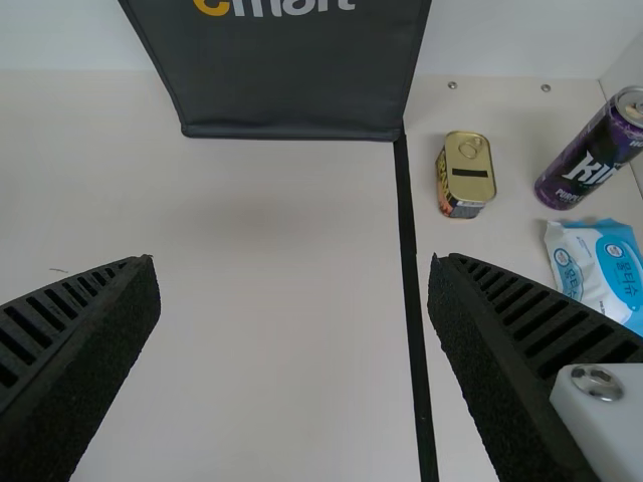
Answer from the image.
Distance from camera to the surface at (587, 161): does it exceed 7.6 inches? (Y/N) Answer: Y
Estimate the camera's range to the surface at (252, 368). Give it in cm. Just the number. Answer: 41
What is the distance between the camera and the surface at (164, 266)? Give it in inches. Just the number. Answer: 18
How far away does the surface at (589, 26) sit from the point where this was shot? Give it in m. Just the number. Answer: 0.53
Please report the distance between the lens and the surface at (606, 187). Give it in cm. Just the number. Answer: 52
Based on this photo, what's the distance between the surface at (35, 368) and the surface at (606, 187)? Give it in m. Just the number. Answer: 0.63
